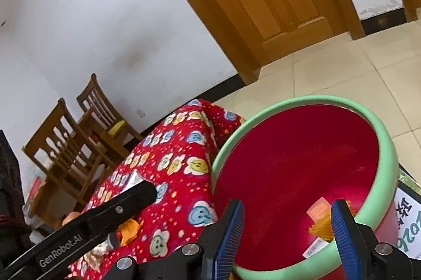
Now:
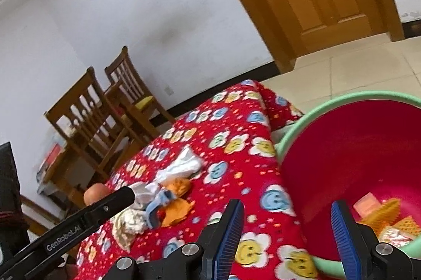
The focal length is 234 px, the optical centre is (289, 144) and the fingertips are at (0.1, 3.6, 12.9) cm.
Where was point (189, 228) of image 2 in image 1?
[139, 245]
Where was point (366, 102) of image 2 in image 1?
[298, 108]
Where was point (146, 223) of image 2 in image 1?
[109, 244]
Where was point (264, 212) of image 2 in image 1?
[190, 226]
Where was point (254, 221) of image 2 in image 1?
[182, 235]
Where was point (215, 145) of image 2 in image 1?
[161, 167]
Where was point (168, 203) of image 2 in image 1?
[123, 225]
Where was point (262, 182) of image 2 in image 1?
[191, 199]
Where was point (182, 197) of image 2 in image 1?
[134, 218]
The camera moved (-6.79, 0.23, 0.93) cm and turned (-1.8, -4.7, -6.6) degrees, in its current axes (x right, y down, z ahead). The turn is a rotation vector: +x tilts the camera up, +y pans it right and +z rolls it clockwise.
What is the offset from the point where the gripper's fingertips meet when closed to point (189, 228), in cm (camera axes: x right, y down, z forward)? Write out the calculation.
Same point in image 1: (139, 245)
Lens distortion: too large to triangulate
Estimated depth ≈ 24.2 cm
Right of the camera ≈ -11.7 cm
Down from the camera ≈ 9.7 cm
Offset = (right, down, depth) - fingertips = (-11.7, 9.7, 24.2) - (0.1, 3.6, 12.9) = (-11.8, 6.1, 11.3) cm
Between the fingers? no
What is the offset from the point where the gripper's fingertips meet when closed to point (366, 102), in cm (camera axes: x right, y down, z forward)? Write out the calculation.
Same point in image 1: (298, 108)
Lens distortion: too large to triangulate
Estimated depth ≈ 31.3 cm
Right of the camera ≈ 10.8 cm
Down from the camera ≈ -6.0 cm
Offset = (right, down, depth) - fingertips = (10.8, -6.0, 31.3) - (0.1, 3.6, 12.9) = (10.7, -9.6, 18.4) cm
Between the fingers? no
